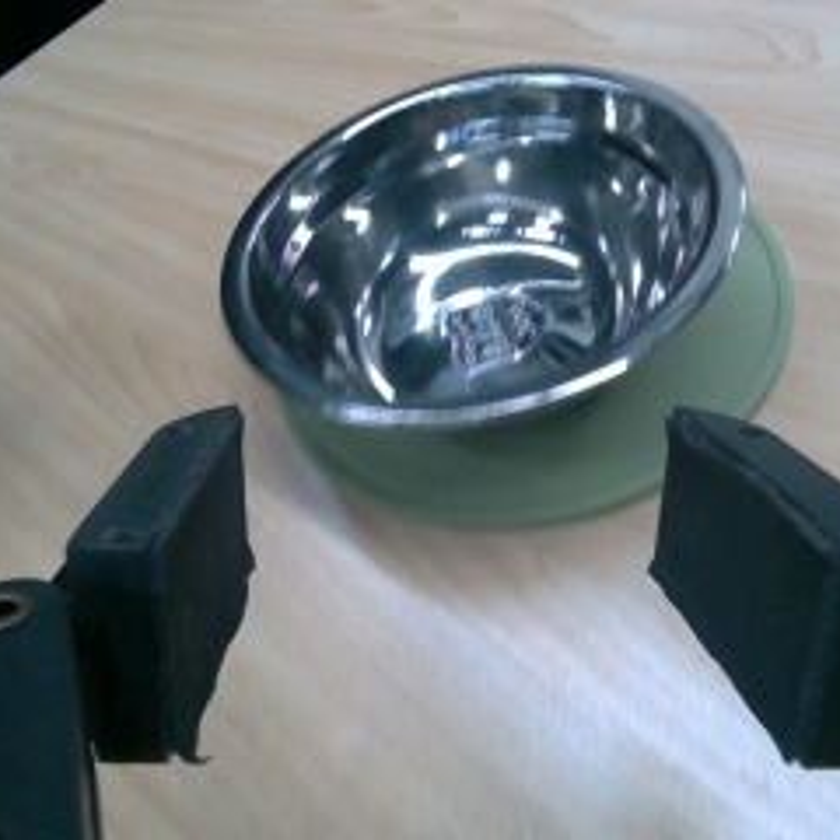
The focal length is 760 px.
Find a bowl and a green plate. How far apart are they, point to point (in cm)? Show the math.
Bowl: pixel (488, 239), depth: about 24.4 cm
Green plate: pixel (540, 470), depth: about 20.2 cm
Difference in the image plane: about 7.2 cm
Depth difference = 24.4 - 20.2 = 4.2 cm
Straight-line distance = sqrt(difference in the image plane^2 + depth difference^2) = sqrt(7.2^2 + 4.2^2) = 8.3 cm
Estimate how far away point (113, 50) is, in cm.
46.9
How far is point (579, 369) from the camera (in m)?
0.162
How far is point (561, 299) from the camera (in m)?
0.230
